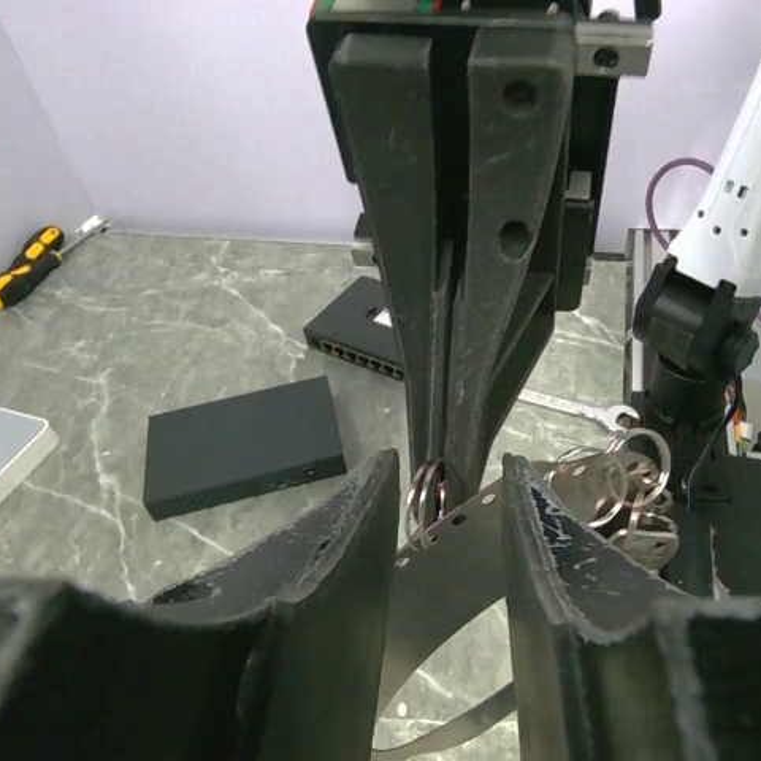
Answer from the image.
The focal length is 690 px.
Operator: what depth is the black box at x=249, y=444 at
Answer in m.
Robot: 0.570m
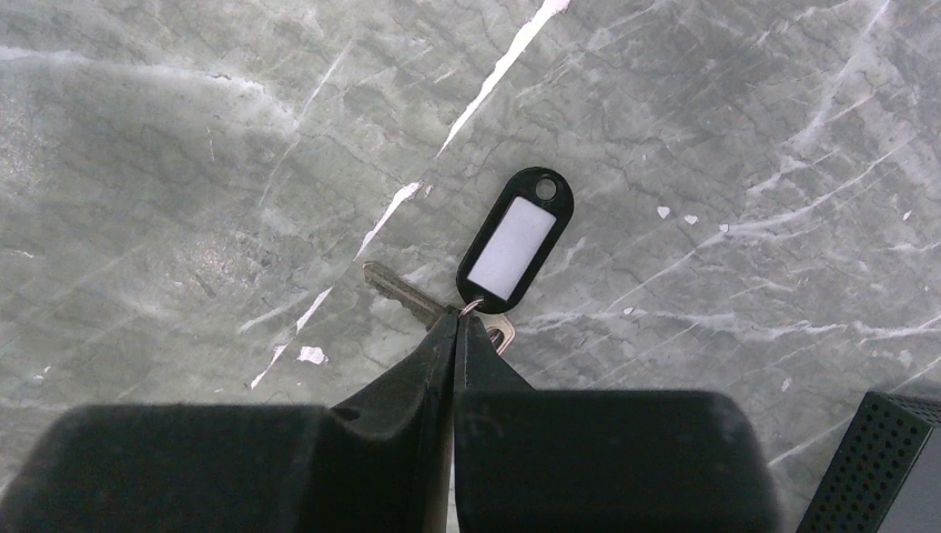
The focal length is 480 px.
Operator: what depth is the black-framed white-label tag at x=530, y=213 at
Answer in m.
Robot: 0.145m
